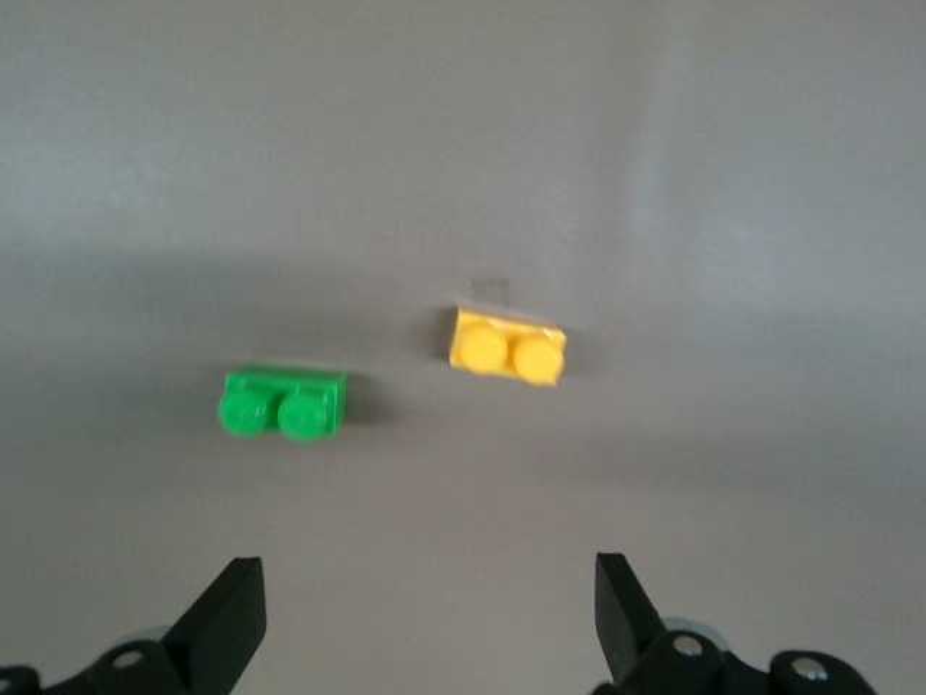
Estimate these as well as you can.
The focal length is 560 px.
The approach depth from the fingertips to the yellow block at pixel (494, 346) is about 154 millimeters.
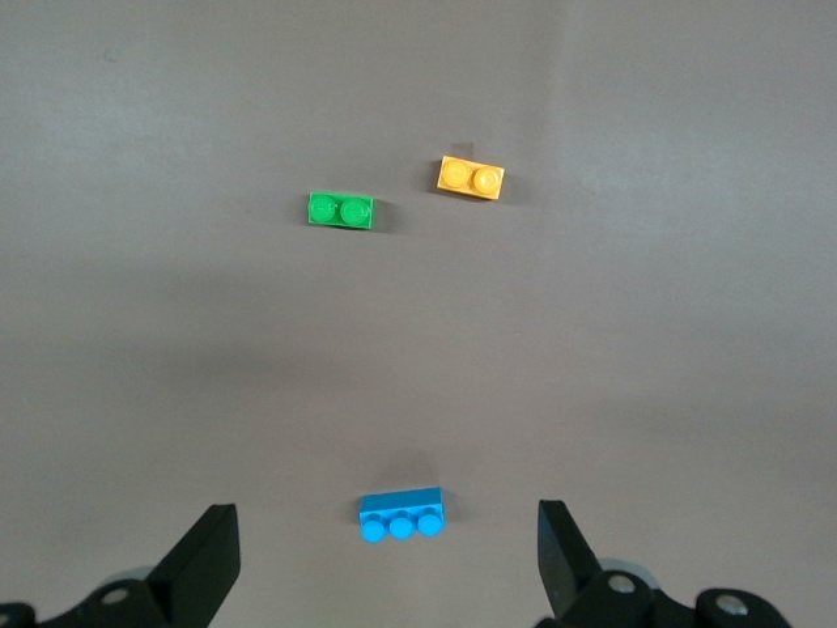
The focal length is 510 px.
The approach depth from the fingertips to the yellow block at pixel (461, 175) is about 345 millimeters.
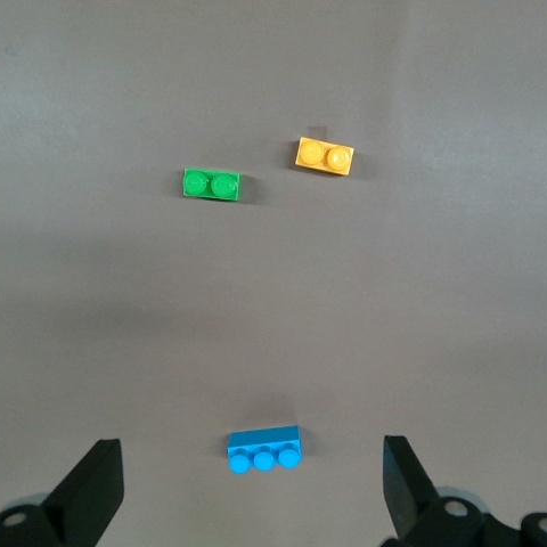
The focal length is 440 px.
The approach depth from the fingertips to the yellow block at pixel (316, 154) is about 351 millimeters.
